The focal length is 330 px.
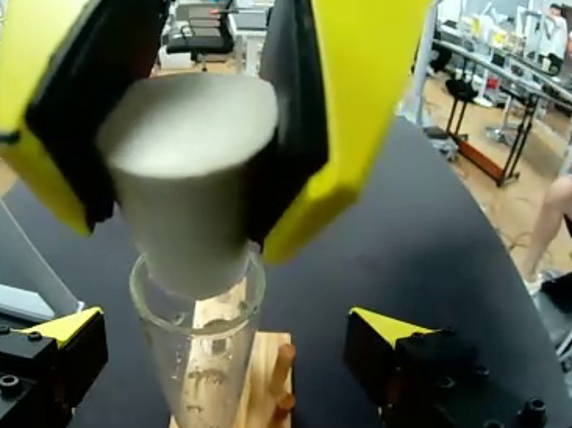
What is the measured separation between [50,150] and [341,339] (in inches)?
10.49

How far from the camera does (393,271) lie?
336 millimetres

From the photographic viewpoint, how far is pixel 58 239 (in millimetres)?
308

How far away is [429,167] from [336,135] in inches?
19.73

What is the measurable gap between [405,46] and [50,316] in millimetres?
303

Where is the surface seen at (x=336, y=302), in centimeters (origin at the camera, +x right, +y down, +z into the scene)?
(4.9, 8.2, 30.2)

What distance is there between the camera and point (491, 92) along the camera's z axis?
3654 mm

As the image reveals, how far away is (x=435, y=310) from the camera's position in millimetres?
301

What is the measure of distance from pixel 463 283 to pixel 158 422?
1.064ft

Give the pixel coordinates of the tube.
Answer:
(200,372)

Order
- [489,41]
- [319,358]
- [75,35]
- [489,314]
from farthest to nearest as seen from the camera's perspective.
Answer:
[489,41]
[489,314]
[319,358]
[75,35]

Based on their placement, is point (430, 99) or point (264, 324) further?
point (430, 99)

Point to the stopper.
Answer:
(185, 169)

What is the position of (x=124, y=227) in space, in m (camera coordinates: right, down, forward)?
(-0.179, 0.017, 0.339)

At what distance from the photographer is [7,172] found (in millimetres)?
1575

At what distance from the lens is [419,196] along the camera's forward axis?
0.44m

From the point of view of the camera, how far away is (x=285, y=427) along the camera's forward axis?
0.19 meters

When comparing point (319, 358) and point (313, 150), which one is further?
point (319, 358)

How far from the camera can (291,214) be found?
68 mm
